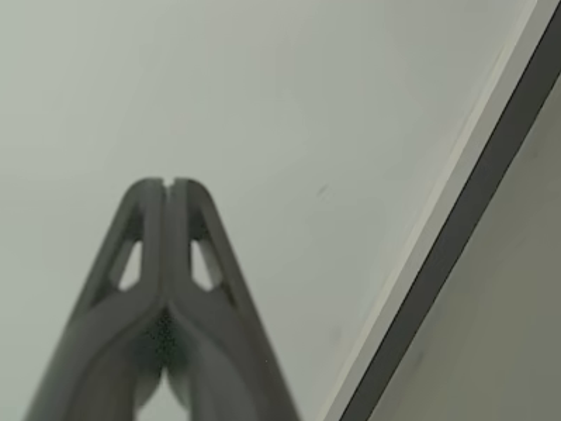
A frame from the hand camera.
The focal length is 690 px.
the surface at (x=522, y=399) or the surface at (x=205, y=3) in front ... the surface at (x=205, y=3)
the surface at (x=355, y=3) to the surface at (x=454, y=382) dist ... 18 in
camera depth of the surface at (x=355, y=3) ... 26 in
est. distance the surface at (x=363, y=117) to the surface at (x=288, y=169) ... 4 in
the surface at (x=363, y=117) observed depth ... 29 in
